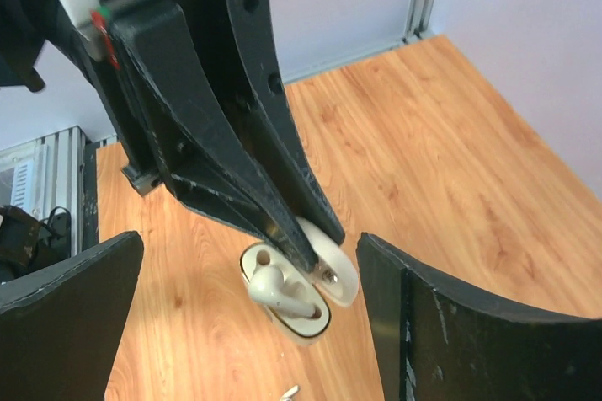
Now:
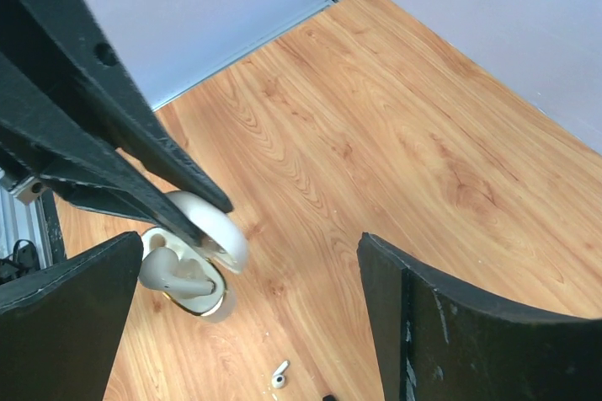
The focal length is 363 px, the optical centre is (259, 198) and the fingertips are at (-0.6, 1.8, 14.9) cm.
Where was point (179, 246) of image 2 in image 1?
[287, 267]
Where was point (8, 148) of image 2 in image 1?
[160, 147]
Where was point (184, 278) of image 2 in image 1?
[291, 298]
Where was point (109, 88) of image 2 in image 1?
[271, 114]
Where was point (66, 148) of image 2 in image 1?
[228, 163]
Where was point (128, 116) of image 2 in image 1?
[281, 143]
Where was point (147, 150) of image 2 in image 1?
[286, 176]
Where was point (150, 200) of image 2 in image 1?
[284, 223]
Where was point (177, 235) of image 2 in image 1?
[287, 257]
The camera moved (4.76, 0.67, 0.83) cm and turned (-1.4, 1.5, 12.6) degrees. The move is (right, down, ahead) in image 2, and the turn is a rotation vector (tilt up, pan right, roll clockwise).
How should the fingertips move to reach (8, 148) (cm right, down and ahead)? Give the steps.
Same point in image 1: (160, 147)
Lens distortion: small
Without the rotation = (160, 147) rotated by (1.4, -1.5, -12.6) degrees = (140, 162)
Disparity in x = 140 - 8 = 132 px
Pixels from centre = 140 - 259 = -119 px
Depth = (focal length · move right - pixels from centre · move ahead) / disparity = (363 · 4.76 - (-119) · 0.83) / 132 = (1727.88 - (-98.77)) / 132 = 1826.65 / 132 = 13.8 cm
Right of the camera = (x - centre x) · depth / focal length = (8 - 259) · 13.8 / 363 = -9.5 cm
Down from the camera = (y - centre y) · depth / focal length = (148 - 198) · 13.8 / 363 = -1.9 cm
From the fingertips = (right, down, depth) - fingertips = (-9.5, -1.9, 13.8) - (-0.6, 1.8, 14.9) = (-8.9, -3.7, -1.1) cm
Would closing now pinch that exact spot? no
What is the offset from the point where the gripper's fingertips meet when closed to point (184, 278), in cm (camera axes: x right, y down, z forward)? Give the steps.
Same point in image 1: (291, 298)
Lens distortion: small
Without the rotation = (291, 298) rotated by (1.4, -1.5, -12.6) degrees = (301, 280)
Disparity in x = 301 - 184 = 117 px
Pixels from centre = 301 - 259 = 42 px
Depth = (focal length · move right - pixels from centre · move ahead) / disparity = (363 · 4.76 - 42 · 0.83) / 117 = (1727.88 - 34.86) / 117 = 1693.02 / 117 = 14.5 cm
Right of the camera = (x - centre x) · depth / focal length = (184 - 259) · 14.5 / 363 = -3.0 cm
Down from the camera = (y - centre y) · depth / focal length = (278 - 198) · 14.5 / 363 = 3.2 cm
From the fingertips = (right, down, depth) - fingertips = (-3.0, 3.2, 14.5) - (-0.6, 1.8, 14.9) = (-2.4, 1.4, -0.4) cm
Would closing now pinch that exact spot? maybe
